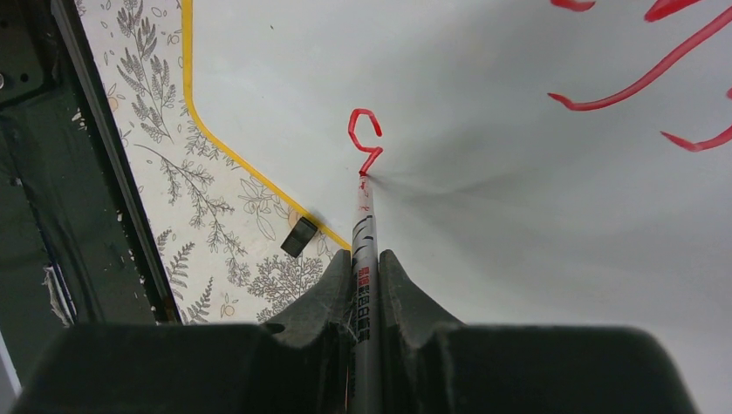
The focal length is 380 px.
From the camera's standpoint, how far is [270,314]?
0.904 ft

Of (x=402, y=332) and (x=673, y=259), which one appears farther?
(x=673, y=259)

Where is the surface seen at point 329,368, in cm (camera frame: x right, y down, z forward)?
(-0.6, 2.8, 6.5)

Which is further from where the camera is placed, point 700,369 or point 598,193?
point 700,369

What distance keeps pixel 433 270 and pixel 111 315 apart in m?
0.247

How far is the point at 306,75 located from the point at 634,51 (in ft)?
0.409

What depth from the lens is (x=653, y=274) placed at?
14.4 centimetres

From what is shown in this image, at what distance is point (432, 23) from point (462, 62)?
0.017 metres

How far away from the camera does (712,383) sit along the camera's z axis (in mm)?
160

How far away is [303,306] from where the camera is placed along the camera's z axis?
8.8cm

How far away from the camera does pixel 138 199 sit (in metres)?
0.279

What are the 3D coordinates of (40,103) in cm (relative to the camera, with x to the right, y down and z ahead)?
(-24.1, -7.7, 27.9)

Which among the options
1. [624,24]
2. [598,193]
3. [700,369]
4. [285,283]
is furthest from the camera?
[285,283]

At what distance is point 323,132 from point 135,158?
172mm

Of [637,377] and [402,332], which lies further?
[402,332]

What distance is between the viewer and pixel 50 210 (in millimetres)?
281

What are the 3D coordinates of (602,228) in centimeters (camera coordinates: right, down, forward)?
(9.1, 0.8, 14.4)

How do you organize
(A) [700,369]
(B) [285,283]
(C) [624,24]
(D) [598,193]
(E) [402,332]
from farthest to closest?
(B) [285,283] > (A) [700,369] > (D) [598,193] > (C) [624,24] > (E) [402,332]

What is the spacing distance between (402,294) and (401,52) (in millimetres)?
93

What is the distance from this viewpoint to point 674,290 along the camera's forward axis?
143 mm

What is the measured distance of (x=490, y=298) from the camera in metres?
0.202

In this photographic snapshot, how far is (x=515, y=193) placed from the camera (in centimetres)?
15.4

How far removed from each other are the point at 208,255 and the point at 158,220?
4.6 cm
